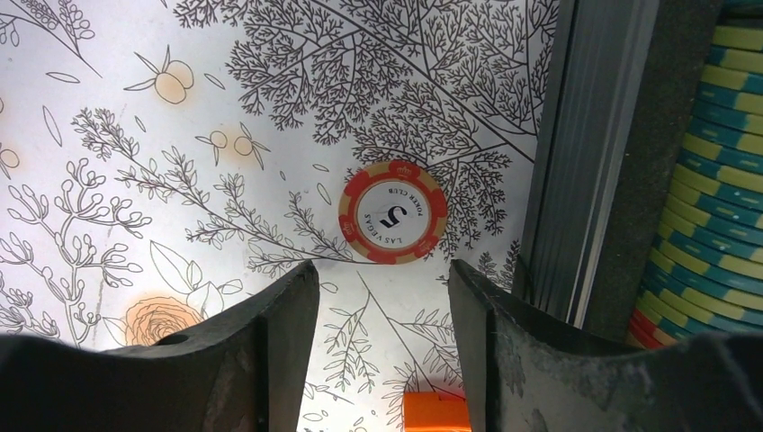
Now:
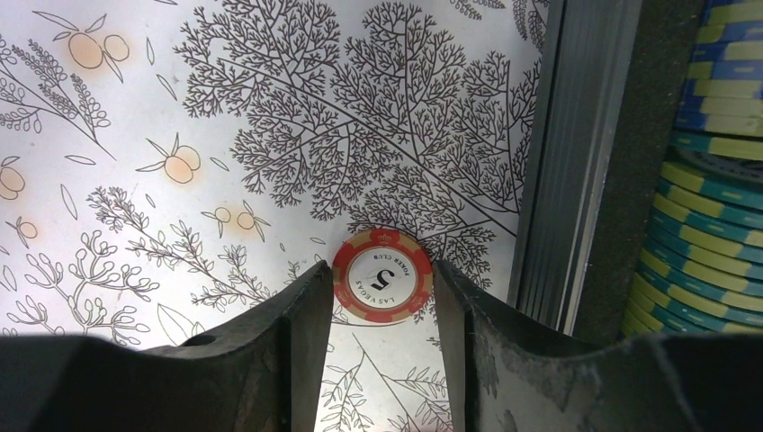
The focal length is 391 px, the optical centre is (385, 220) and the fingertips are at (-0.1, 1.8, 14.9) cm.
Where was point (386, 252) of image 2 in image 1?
[402, 186]
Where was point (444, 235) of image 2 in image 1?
[456, 160]
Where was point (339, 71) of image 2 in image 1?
out of view
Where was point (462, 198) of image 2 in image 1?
[476, 118]
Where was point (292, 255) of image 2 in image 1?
[294, 184]
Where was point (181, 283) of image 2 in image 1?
[174, 218]
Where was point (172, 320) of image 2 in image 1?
[166, 259]
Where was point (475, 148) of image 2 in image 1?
[491, 61]
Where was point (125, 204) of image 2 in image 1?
[113, 128]
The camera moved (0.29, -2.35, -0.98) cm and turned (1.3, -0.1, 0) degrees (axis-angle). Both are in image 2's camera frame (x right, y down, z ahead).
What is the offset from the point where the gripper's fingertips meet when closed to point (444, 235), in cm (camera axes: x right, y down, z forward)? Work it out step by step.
Same point in image 1: (456, 160)
Lens distortion: small
With the camera's turn undone = (456, 160) rotated by (-1.3, 0.1, 0) degrees = (456, 169)
Shift in y = 169 − 235 = -66 px
Pixels from centre = 169 − 220 = -51 px
Depth = (focal length × move down − pixels from centre × move ahead) ÷ shift = (391 × (-2.35) − (-51) × (-0.98)) ÷ (-66) = (-918.85 − 49.98) ÷ (-66) = -968.83 ÷ (-66) = 14.7 cm
Right of the camera = (x − centre x) × depth ÷ focal length = (444 − 385) × 14.7 ÷ 391 = 2.2 cm
Down from the camera = (y − centre y) × depth ÷ focal length = (235 − 220) × 14.7 ÷ 391 = 0.6 cm
Offset = (right, down, depth) − fingertips = (2.2, 0.6, 14.7) − (-0.1, 1.8, 14.9) = (2.3, -1.2, -0.2) cm
Between the fingers? maybe
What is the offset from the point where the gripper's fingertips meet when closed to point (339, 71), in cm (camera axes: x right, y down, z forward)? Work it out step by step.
Same point in image 1: out of view, so can't triangulate
Depth by eye ≈ 13.0 cm
Right of the camera = (x − centre x) × depth ÷ focal length = (339 − 385) × 13.0 ÷ 391 = -1.5 cm
Down from the camera = (y − centre y) × depth ÷ focal length = (71 − 220) × 13.0 ÷ 391 = -5.0 cm
Offset = (right, down, depth) − fingertips = (-1.5, -5.0, 13.0) − (-0.1, 1.8, 14.9) = (-1.4, -6.8, -1.9) cm
Between the fingers? no
